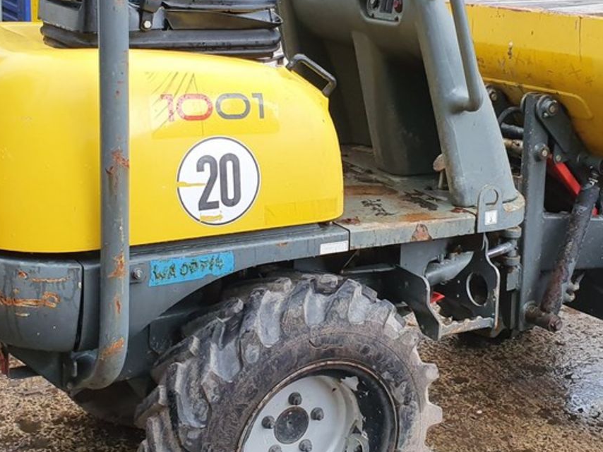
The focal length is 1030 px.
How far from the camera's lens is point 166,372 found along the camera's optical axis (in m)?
2.76

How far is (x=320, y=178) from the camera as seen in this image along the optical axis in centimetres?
289

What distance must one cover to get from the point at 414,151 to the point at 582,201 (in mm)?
662

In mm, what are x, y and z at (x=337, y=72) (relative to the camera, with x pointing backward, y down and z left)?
(-4195, -631, -149)

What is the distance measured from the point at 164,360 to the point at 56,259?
1.45ft

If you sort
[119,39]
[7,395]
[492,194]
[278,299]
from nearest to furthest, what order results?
[119,39]
[278,299]
[492,194]
[7,395]

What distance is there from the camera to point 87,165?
2.52 m

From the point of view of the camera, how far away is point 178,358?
2767 mm

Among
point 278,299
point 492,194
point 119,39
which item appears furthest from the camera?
point 492,194

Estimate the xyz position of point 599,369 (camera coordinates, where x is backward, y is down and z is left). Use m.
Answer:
(-4.66, 0.64, -1.34)

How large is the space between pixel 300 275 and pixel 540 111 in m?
1.27

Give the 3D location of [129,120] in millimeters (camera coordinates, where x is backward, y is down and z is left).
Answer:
(-2494, -257, 414)

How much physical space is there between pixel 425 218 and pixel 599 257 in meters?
1.13

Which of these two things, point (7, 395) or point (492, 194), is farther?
point (7, 395)

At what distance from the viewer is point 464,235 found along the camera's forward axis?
342cm

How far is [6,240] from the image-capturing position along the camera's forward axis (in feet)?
8.41

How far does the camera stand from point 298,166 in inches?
111

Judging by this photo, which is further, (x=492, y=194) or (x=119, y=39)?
(x=492, y=194)

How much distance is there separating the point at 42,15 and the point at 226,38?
0.57m

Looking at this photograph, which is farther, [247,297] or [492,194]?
[492,194]

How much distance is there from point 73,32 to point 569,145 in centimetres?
198

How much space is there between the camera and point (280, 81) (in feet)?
9.27

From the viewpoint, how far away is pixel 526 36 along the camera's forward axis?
3.74 m
